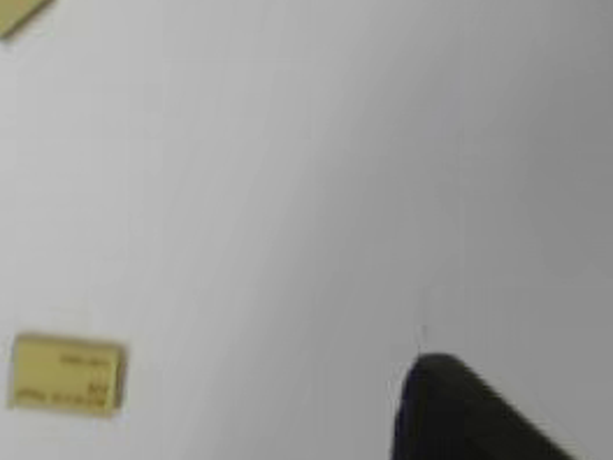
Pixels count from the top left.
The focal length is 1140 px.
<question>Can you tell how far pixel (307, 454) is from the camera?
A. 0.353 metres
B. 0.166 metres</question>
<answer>A.</answer>
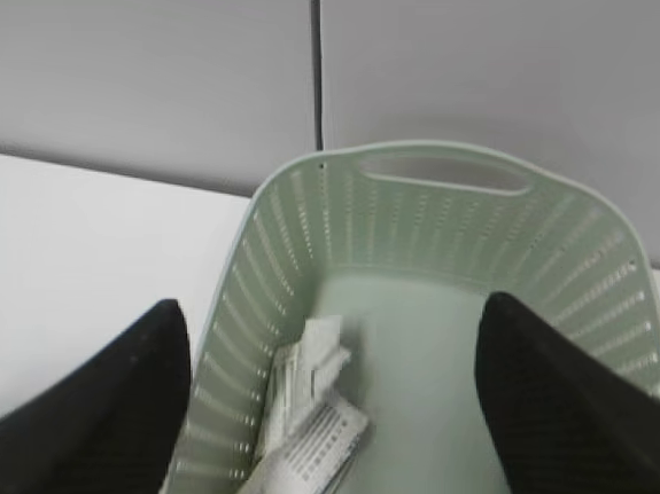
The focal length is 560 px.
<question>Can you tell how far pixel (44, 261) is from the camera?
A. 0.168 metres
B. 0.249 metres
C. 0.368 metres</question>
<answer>C.</answer>
